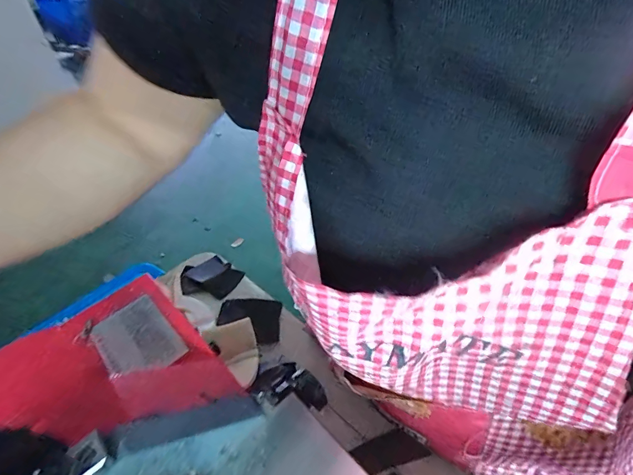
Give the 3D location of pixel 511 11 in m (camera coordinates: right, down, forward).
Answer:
(0.072, -0.084, 0.144)

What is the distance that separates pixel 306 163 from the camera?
0.185 m

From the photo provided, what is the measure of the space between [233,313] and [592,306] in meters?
0.501

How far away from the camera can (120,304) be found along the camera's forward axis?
0.391m

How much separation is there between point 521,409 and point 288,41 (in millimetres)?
242

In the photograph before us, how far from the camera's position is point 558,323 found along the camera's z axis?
0.600 feet

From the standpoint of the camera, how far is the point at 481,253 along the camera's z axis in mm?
177

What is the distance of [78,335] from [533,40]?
42.1 cm

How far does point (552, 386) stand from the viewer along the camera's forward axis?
8.26 inches

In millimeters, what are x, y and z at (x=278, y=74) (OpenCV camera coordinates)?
(-18, -75, 173)

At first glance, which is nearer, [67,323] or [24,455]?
[24,455]

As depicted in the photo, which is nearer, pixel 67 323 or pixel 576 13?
pixel 576 13

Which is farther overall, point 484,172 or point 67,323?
point 67,323

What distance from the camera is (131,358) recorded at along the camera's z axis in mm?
336

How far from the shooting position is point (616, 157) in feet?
0.470

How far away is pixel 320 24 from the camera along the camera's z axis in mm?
153

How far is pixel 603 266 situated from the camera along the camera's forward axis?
0.162m

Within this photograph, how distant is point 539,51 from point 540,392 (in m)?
0.177

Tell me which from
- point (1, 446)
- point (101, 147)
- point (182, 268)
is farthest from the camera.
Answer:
point (182, 268)

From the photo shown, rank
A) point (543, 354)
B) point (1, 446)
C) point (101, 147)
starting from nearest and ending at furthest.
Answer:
point (1, 446) < point (543, 354) < point (101, 147)

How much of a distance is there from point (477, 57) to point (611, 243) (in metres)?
0.092

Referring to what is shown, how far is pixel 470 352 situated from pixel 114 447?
19.9cm

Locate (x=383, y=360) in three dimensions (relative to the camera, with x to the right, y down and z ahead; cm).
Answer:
(3.6, 6.7, 20.9)
